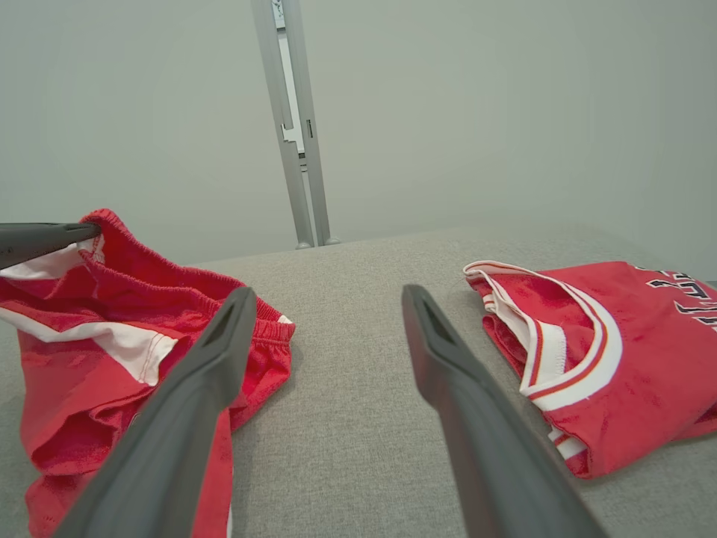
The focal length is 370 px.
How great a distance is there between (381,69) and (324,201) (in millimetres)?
283

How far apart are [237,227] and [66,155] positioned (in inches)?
15.07

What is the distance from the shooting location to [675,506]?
20.5cm

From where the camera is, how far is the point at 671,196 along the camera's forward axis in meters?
0.88

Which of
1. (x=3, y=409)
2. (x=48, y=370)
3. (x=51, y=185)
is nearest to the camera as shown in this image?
(x=48, y=370)

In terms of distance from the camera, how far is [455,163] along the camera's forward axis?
80.5 centimetres

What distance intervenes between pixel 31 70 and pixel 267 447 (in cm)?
83.7

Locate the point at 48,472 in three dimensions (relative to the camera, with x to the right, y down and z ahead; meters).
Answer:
(-0.177, 0.118, 0.187)

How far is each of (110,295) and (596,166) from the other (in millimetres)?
929

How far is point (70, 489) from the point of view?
7.55 inches

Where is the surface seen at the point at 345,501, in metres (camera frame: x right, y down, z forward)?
(-0.008, 0.136, 0.214)

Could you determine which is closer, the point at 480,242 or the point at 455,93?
the point at 480,242

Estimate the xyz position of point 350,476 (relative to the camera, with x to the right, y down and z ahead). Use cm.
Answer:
(-0.5, 12.7, 22.5)

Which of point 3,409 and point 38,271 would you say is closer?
point 38,271

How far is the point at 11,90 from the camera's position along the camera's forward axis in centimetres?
61.9

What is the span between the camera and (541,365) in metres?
0.25

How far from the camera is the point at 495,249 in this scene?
1.528 ft

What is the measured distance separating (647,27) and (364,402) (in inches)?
34.64

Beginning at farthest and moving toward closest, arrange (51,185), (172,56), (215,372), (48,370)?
(51,185) → (172,56) → (48,370) → (215,372)

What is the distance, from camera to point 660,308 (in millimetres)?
286

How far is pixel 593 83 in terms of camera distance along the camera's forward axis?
2.469 ft

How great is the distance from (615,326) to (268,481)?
25.7cm

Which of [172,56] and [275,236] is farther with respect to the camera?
[275,236]
